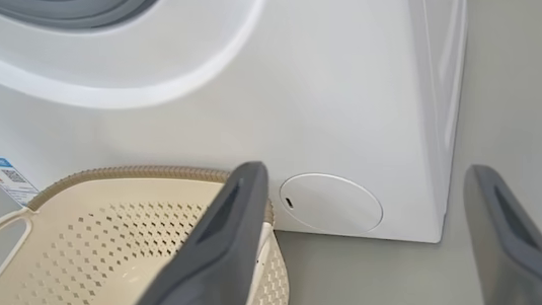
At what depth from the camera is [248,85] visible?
41.1 cm

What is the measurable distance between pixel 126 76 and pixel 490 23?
0.56 meters

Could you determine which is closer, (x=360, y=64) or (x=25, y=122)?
(x=360, y=64)

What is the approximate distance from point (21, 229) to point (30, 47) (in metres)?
0.36

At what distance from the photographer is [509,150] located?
0.57 m

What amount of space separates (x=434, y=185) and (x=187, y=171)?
0.24 m

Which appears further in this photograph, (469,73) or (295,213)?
(469,73)

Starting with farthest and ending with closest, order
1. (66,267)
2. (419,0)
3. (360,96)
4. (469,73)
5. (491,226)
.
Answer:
(469,73)
(66,267)
(360,96)
(419,0)
(491,226)

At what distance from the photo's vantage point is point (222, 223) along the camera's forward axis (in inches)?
3.56

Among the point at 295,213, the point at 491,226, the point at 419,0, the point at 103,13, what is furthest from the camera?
the point at 295,213

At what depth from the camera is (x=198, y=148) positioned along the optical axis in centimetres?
50.5

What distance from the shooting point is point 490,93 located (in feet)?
2.10

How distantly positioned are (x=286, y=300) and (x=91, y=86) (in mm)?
279

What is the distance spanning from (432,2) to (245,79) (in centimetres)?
16.2

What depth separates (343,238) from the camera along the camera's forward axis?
573 mm

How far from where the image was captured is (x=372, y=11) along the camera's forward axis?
31.6 cm

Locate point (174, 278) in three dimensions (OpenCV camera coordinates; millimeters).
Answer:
(-14, 18, 78)

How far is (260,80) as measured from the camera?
15.85 inches

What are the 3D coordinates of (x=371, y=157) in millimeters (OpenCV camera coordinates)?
(88, 5, 431)

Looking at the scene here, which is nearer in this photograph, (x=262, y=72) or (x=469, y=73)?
(x=262, y=72)

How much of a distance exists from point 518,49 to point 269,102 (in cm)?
46.2

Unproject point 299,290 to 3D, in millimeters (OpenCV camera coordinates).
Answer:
(33, 145, 550)

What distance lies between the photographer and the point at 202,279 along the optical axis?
0.08 meters
